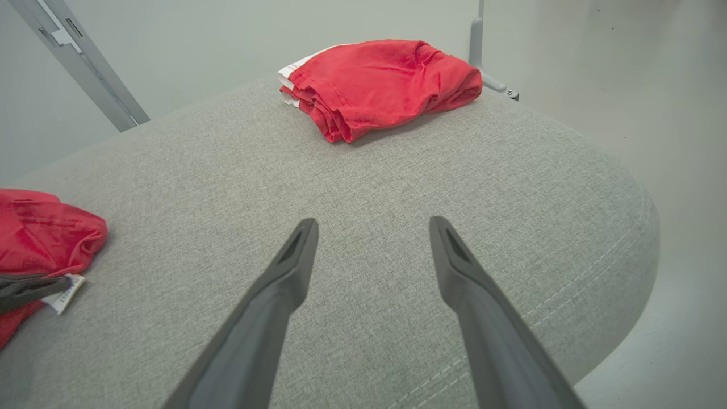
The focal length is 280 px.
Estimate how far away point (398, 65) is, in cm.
29.3
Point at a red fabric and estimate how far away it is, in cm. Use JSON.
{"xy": [370, 84], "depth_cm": 25.4}
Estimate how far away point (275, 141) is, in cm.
27.3
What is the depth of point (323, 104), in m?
0.242
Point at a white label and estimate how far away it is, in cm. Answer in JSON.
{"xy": [57, 300], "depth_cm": 18.2}
